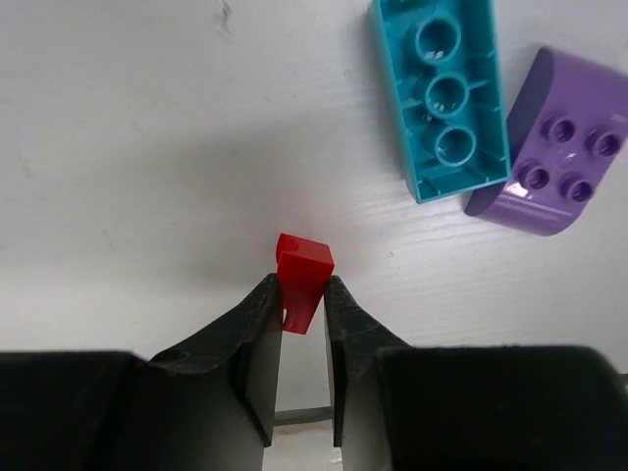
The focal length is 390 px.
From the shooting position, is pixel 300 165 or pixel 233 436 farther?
pixel 300 165

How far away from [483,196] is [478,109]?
3.4 cm

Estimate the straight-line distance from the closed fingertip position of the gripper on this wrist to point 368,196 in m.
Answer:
0.04

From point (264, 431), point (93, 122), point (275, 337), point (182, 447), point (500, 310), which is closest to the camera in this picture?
point (182, 447)

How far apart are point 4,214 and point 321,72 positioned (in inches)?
5.65

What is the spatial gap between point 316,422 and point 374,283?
91mm

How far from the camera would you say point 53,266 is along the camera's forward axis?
0.17 metres

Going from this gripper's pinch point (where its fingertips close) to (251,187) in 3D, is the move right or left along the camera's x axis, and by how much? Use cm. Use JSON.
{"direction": "left", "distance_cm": 2.0}

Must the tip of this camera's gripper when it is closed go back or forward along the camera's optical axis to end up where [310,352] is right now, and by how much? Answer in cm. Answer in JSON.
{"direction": "forward", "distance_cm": 3.9}

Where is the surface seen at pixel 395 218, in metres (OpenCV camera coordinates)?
(0.032, -0.009, 0.158)

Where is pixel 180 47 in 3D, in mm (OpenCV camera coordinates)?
(-47, -67, 132)

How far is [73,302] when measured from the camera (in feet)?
0.58

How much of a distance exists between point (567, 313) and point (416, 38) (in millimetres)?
143

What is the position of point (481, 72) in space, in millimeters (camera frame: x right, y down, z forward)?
(50, -51, 115)

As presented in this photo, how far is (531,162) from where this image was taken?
5.01 inches

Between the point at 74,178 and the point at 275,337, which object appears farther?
the point at 74,178

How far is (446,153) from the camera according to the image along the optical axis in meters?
0.13

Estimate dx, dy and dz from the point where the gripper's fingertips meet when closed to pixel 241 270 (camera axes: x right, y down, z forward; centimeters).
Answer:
(-2.7, -0.3, 2.0)

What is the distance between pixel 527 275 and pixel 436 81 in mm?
99

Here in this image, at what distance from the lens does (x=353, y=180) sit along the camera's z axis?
0.496 feet

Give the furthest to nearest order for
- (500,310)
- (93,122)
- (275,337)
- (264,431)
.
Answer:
1. (500,310)
2. (93,122)
3. (275,337)
4. (264,431)

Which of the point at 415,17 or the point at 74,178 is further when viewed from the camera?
the point at 74,178

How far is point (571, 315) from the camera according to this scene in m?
0.18

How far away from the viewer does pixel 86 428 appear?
1.18 inches

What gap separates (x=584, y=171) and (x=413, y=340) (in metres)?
0.10

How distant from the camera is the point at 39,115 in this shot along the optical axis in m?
0.14

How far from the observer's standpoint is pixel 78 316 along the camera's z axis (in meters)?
0.18
